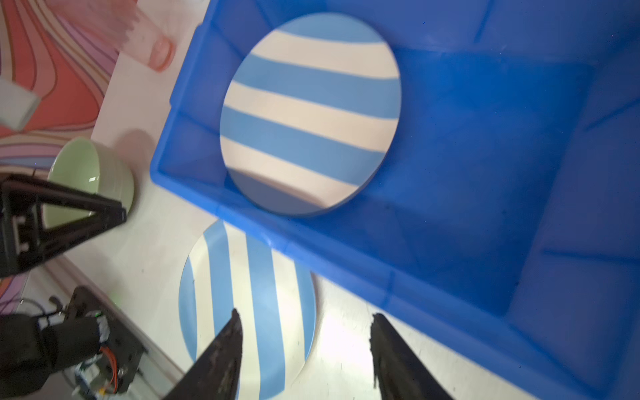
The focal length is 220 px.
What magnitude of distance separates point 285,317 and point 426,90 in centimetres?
27.6

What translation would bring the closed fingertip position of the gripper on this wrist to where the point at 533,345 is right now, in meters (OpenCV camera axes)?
(0.144, 0.036, 0.047)

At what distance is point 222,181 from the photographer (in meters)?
0.307

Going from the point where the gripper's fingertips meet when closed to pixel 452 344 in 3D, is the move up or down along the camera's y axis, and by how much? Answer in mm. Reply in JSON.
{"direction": "down", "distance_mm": 24}

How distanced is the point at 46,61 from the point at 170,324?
543mm

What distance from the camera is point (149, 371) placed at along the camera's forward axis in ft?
1.072

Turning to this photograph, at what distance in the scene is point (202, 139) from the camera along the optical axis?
26.7 cm

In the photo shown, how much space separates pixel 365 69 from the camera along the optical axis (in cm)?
21.5

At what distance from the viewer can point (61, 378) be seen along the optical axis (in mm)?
397

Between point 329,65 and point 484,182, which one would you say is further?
point 329,65

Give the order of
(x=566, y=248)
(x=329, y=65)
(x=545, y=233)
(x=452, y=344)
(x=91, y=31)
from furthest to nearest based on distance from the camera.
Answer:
1. (x=91, y=31)
2. (x=329, y=65)
3. (x=545, y=233)
4. (x=566, y=248)
5. (x=452, y=344)

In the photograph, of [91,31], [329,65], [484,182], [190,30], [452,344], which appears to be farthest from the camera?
[190,30]

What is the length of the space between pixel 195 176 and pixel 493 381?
345 mm

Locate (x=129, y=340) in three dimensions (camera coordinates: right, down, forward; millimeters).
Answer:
(-269, 201, 339)

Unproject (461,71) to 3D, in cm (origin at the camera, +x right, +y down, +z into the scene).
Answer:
(15.4, -11.9, 22.2)

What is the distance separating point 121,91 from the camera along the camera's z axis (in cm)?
45.6

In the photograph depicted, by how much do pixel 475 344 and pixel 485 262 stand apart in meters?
0.102

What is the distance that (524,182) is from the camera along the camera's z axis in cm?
19.1

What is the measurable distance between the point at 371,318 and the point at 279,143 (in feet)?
0.634

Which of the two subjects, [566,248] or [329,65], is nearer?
[566,248]

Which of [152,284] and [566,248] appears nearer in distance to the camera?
[566,248]

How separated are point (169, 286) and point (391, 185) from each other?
1.111 ft

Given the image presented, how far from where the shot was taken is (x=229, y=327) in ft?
0.263

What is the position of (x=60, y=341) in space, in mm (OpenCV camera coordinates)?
(-343, 186, 310)

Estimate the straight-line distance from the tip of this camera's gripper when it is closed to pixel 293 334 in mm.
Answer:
179

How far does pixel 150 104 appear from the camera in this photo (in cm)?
41.4

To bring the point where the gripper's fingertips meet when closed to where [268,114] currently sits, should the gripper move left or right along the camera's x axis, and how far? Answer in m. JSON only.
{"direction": "left", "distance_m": 0.042}
